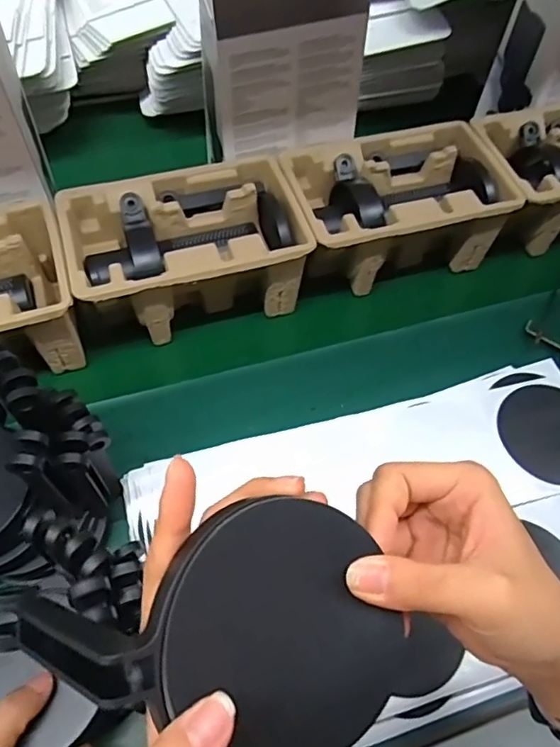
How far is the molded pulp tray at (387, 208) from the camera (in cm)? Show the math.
Endpoints: (312, 256), (524, 205)
Real span ≈ 24.3 cm
Span in the image = √((524 - 312)² + (256 - 205)²) = 218 px
Focal length ≈ 560 px
Depth = focal length · real span / span in the image = 560 · 24.3 / 218 = 62.4 cm
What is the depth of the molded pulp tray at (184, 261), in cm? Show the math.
Endpoints: (69, 281), (315, 239)
Real span ≈ 25.7 cm
Span in the image = √((315 - 69)² + (281 - 239)²) = 250 px
Depth = focal length · real span / span in the image = 560 · 25.7 / 250 = 57.6 cm
